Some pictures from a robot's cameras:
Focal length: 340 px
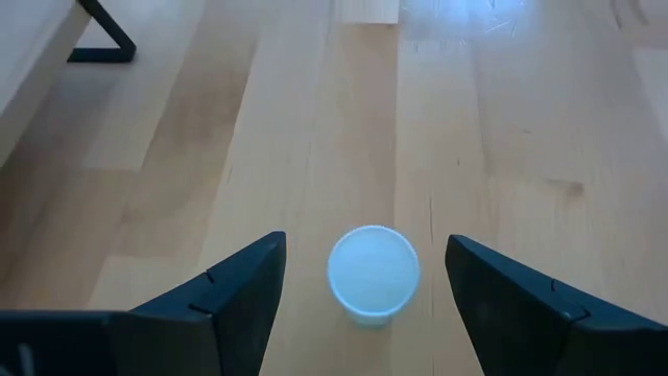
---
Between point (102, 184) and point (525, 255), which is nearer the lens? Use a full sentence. The nearer to the camera, of point (525, 255) and point (102, 184), is point (525, 255).
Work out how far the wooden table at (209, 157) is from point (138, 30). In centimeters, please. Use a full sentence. Measured point to point, the wooden table at (209, 157) and point (138, 30) are 13.0 cm apart.
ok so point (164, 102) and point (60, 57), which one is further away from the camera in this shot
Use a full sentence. In terms of distance to the camera, between point (164, 102) and point (60, 57) the larger belongs to point (164, 102).
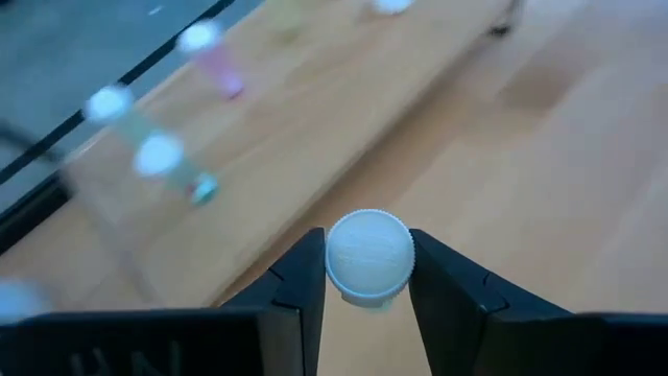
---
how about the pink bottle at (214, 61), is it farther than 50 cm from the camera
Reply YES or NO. NO
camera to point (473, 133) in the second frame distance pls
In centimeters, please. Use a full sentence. Point (473, 133) in the second frame sits 31.0 cm from the camera.
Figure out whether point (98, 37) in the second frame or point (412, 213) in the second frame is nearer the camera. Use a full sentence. Of point (412, 213) in the second frame and point (98, 37) in the second frame, nearest the camera position is point (412, 213) in the second frame.
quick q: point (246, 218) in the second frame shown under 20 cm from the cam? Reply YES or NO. NO
